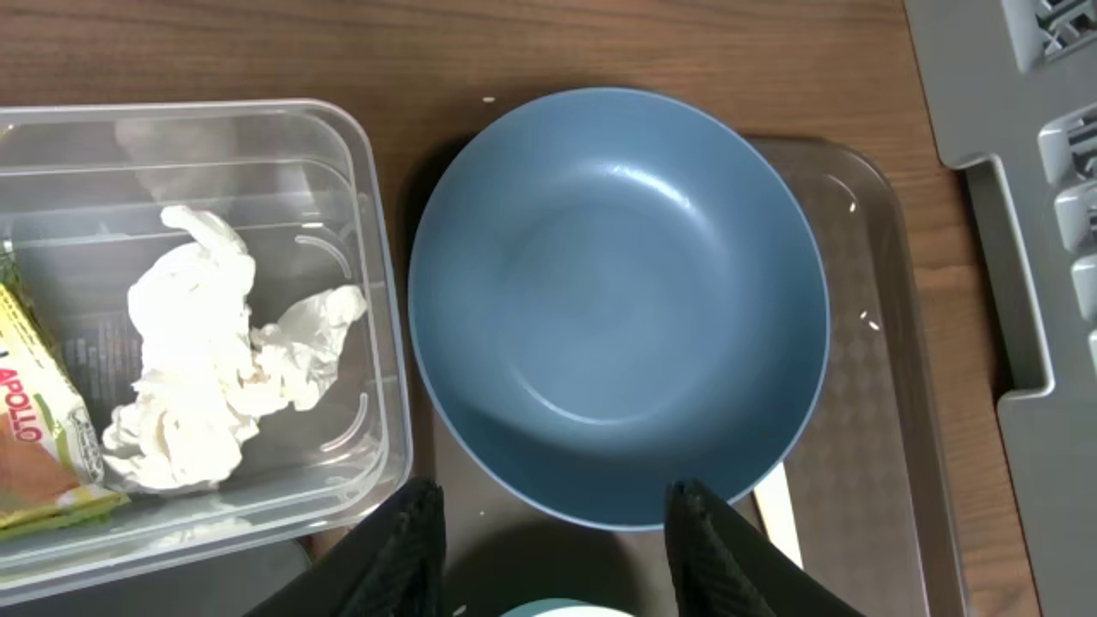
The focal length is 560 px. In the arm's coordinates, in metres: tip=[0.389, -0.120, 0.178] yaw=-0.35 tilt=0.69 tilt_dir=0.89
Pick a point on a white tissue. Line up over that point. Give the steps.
White tissue: at (223, 376)
Going straight down, the gripper lands at: (464, 455)
Error right in the picture ≈ -0.090 m
Error up in the picture ≈ 0.029 m
Picture right, in the arm's axes = (cos(yaw), sin(yaw)) = (cos(-0.35), sin(-0.35)) = (0.939, -0.343)
Picture up, in the arm's axes = (-sin(yaw), cos(yaw)) = (0.343, 0.939)
Move = error right × picture right + error up × picture up = -0.090 × (0.939, -0.343) + 0.029 × (0.343, 0.939) = (-0.075, 0.058) m
New position = tip + move = (0.389, -0.120) + (-0.075, 0.058) = (0.314, -0.062) m
Length of the move = √((-0.075)² + 0.058²) = 0.095 m
Lined up to begin with (within 0.02 m)? 0.095 ≥ 0.02, so no
